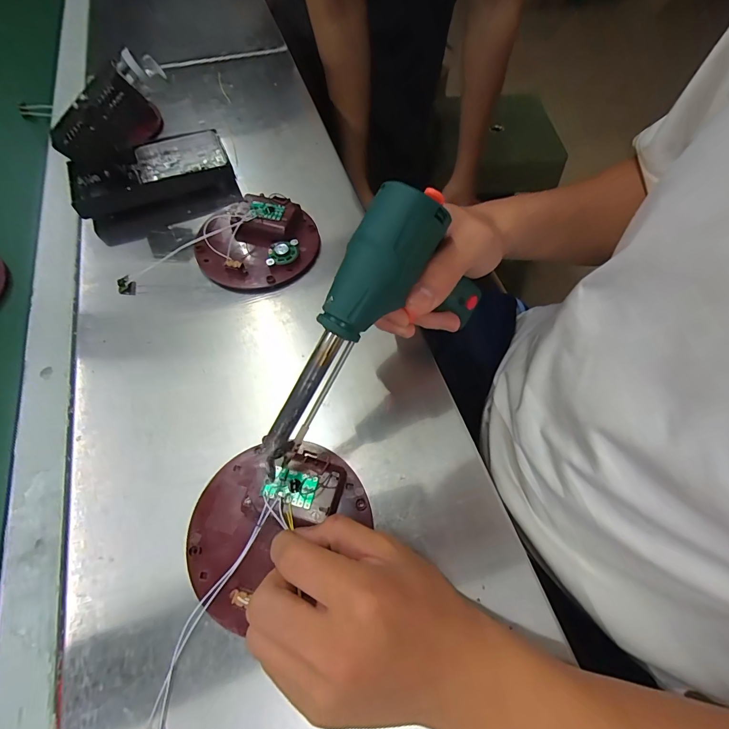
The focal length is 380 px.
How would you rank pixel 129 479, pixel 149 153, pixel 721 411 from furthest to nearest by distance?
1. pixel 149 153
2. pixel 129 479
3. pixel 721 411

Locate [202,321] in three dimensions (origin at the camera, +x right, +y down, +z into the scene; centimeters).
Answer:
(-15.2, -4.0, 35.3)

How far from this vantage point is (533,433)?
31.6cm

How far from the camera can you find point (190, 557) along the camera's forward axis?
24.6 cm

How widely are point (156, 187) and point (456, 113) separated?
1.005m

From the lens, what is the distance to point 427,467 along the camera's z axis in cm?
68.5

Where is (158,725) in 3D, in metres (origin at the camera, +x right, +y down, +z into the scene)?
(-0.118, 0.207, 0.216)

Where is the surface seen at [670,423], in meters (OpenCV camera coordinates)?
(0.161, 0.031, 0.199)

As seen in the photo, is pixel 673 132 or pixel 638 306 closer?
pixel 638 306

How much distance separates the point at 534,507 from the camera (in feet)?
1.126

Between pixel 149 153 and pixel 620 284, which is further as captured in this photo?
pixel 149 153

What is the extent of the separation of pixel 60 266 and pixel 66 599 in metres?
0.318

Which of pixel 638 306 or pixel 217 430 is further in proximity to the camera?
pixel 217 430

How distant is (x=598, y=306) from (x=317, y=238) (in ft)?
0.879

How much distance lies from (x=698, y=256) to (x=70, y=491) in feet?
1.394

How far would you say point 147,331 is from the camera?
34.5 centimetres

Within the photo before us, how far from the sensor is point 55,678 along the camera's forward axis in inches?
8.88

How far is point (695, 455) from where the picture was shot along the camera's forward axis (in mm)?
188

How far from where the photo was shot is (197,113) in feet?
1.771

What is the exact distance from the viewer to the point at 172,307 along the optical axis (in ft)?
1.185

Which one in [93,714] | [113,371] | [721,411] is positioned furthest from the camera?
[113,371]

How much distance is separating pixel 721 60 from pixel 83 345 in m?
0.537

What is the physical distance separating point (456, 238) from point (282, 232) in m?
0.221
